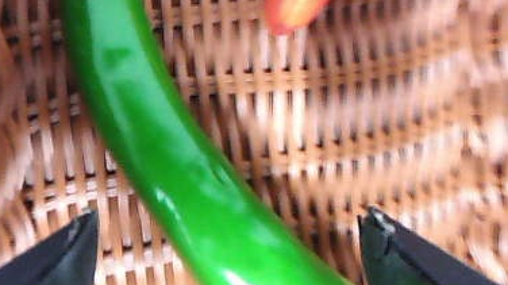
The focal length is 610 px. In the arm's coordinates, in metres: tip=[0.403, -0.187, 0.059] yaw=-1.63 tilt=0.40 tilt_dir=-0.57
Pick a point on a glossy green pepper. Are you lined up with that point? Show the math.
Glossy green pepper: pixel (181, 173)
Spot straight below the gripper: (220, 219)
Gap right in the image ≈ -0.009 m
Gap up in the image ≈ 0.011 m
Image right, in the arm's axes = (cos(yaw), sin(yaw)) = (cos(-1.63), sin(-1.63)) = (-0.059, -0.998)
Image up, in the arm's axes = (-sin(yaw), cos(yaw)) = (0.998, -0.059)
Move = gap right × image right + gap up × image up = -0.009 × (-0.059, -0.998) + 0.011 × (0.998, -0.059) = (0.012, 0.008) m
New position = tip + move = (0.403, -0.187) + (0.012, 0.008) = (0.415, -0.179) m
Length of the move = √(0.012² + 0.008²) = 0.014 m
Lined up (within 0.02 m)? 0.014 < 0.02, so yes
